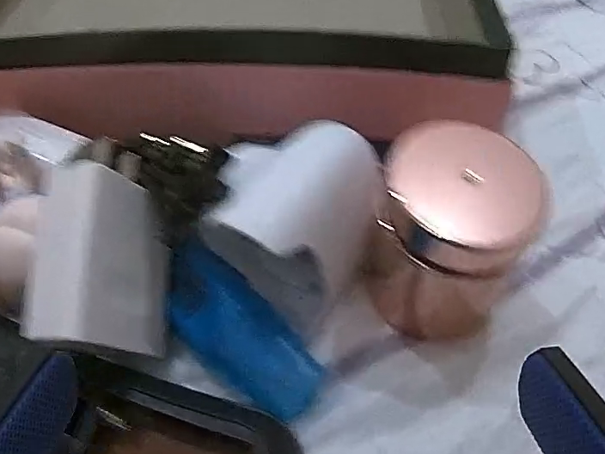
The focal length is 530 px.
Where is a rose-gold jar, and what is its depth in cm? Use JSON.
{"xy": [464, 205], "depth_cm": 13.0}
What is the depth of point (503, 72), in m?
0.167
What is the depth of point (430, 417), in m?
0.141
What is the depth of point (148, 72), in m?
0.176
